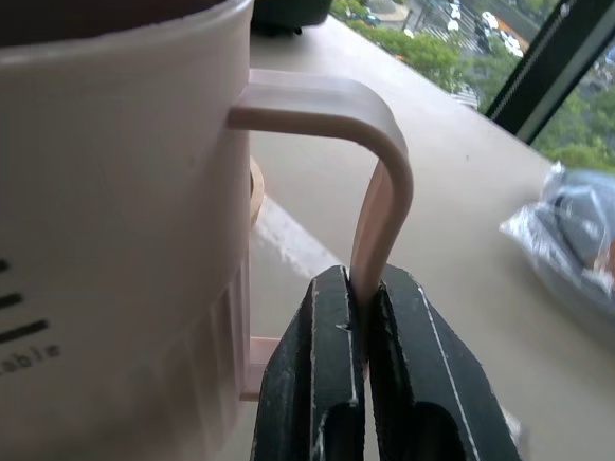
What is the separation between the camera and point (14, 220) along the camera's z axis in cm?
5.4

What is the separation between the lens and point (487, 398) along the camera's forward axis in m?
0.060

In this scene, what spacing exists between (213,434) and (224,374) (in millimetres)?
22

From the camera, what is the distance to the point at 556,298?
0.288 metres

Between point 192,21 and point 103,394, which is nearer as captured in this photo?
point 192,21

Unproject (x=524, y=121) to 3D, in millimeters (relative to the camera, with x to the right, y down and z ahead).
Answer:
(368, -186, 696)

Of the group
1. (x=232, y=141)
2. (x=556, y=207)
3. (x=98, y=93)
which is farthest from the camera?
(x=556, y=207)

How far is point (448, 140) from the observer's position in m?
0.437

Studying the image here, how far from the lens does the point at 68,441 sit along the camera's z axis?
0.083 m

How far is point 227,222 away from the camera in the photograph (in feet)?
0.257

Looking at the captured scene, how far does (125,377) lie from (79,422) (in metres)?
0.013

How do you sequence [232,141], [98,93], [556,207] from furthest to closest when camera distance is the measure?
[556,207] > [232,141] > [98,93]

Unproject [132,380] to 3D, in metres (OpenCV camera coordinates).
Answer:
(-0.035, 0.030, 0.082)

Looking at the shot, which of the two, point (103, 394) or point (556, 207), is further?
point (556, 207)

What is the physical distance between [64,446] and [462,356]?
79mm

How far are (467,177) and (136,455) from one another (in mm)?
363

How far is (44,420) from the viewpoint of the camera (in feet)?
0.251

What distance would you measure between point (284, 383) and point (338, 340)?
11 mm

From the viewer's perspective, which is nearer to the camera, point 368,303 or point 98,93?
point 98,93

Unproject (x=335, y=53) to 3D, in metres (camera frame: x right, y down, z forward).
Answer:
(0.033, -0.216, 0.505)

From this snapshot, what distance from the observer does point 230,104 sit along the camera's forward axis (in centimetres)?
6.7

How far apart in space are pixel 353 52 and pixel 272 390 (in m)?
0.532

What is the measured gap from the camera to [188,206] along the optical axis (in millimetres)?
69
